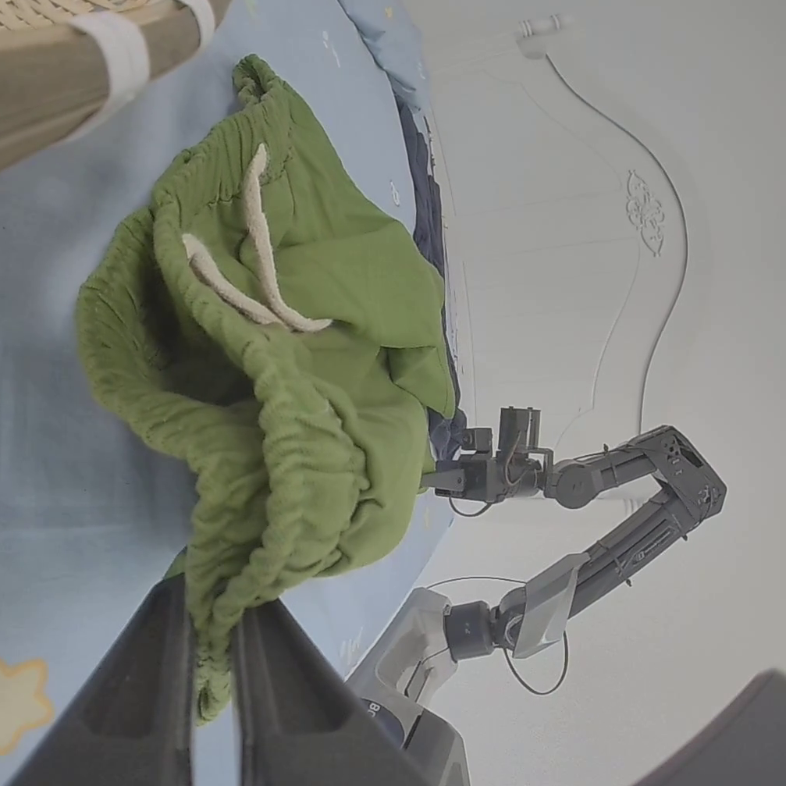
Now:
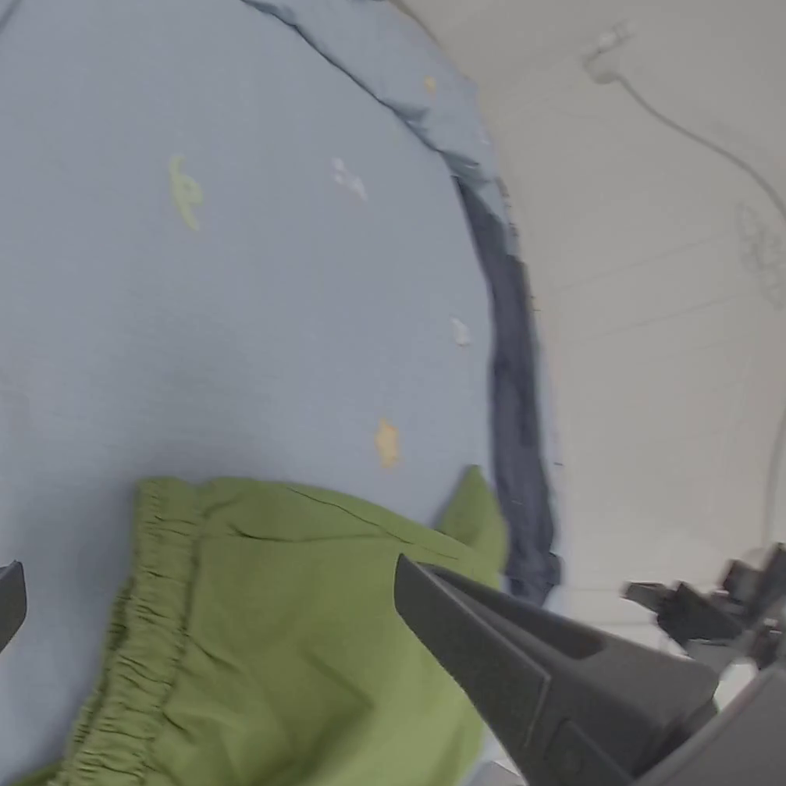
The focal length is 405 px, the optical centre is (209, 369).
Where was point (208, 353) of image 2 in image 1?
hidden
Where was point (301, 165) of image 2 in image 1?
[305, 24]
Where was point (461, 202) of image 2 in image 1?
[399, 113]
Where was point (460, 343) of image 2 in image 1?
[395, 201]
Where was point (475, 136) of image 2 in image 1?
[416, 68]
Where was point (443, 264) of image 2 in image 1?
[385, 144]
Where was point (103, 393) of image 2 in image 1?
[220, 72]
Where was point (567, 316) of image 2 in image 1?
[470, 236]
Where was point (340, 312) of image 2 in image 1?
[330, 122]
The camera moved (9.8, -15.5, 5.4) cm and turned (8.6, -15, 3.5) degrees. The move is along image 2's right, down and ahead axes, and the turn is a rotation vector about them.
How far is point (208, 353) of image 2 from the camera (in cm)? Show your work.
In image 1: hidden, so can't triangulate
Estimated depth: about 20.6 cm
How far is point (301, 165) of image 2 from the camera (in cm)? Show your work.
In image 1: (305, 24)
Lens distortion: too large to triangulate
Estimated depth: about 30.4 cm
